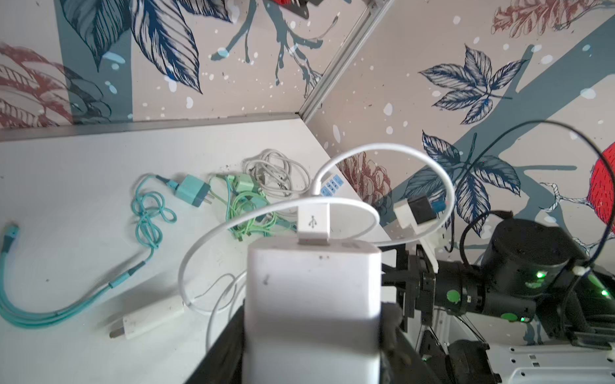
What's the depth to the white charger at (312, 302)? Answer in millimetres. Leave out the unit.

77

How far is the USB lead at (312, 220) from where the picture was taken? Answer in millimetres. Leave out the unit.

89

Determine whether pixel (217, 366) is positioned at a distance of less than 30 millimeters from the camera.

Nope

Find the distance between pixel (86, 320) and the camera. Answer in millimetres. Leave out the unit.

267

